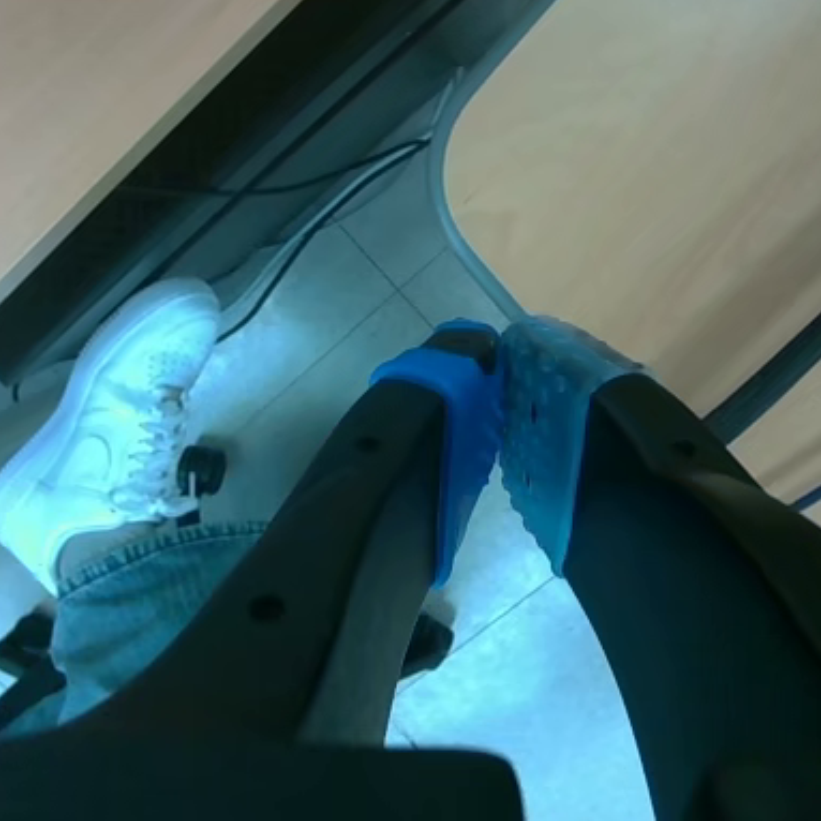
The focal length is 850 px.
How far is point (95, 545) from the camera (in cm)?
64.9
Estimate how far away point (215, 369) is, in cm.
122.7
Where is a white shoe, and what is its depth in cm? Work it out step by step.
Pixel: (97, 468)
Endpoints: (36, 575), (218, 315)
Size in pixels = √((218 − 36)² + (575 − 315)²) = 317 px
True size ≈ 24.9 cm
Depth = focal length × true size / size in pixels = 850 × 24.9 / 317 = 66.8 cm
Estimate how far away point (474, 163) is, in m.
0.371
